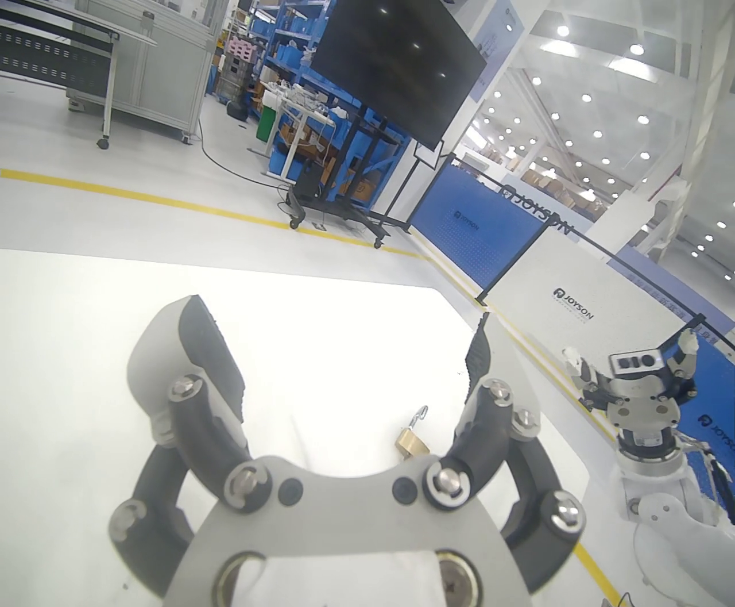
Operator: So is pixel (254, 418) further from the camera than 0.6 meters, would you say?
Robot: No
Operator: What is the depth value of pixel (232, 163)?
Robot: Roughly 2.65 meters
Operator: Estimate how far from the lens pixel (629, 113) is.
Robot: Roughly 3.60 meters
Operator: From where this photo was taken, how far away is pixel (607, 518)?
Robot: Roughly 1.42 meters
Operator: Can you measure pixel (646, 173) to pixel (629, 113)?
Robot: Roughly 1.15 meters
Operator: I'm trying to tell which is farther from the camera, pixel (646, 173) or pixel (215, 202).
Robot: Pixel (646, 173)
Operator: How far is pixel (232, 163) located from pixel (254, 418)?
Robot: Roughly 3.00 meters
